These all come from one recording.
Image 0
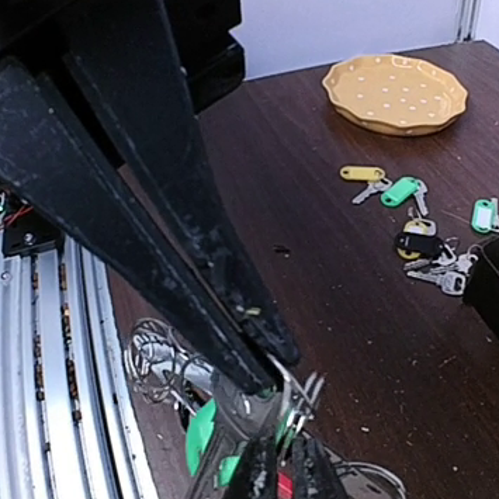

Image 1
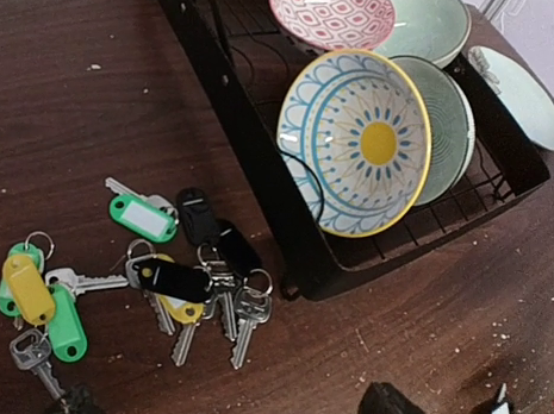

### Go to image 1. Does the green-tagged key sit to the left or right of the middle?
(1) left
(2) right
(1) left

